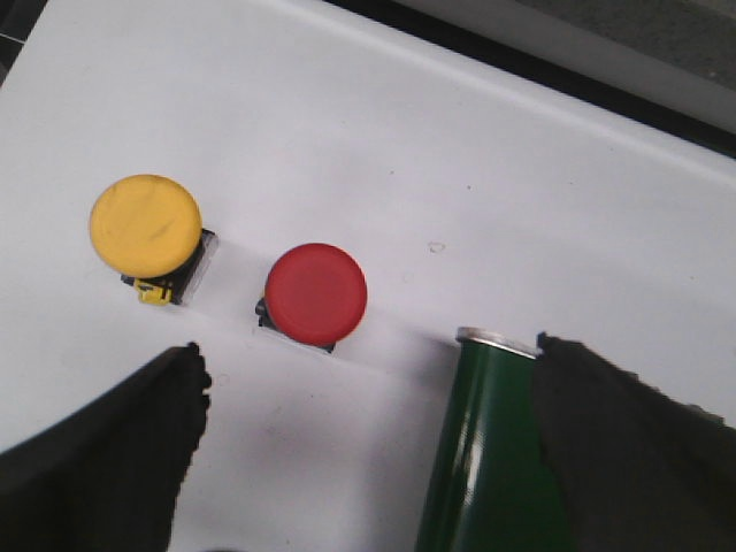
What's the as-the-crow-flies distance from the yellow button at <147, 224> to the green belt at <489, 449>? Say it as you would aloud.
Fifteen centimetres
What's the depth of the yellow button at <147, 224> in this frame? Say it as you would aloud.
Twenty-one centimetres
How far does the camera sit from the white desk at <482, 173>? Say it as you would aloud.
Thirty-two centimetres
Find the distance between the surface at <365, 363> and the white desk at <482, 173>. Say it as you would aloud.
Thirteen centimetres
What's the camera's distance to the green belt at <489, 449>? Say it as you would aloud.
Twenty-two centimetres
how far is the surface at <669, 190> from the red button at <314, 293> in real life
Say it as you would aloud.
Twenty-four centimetres
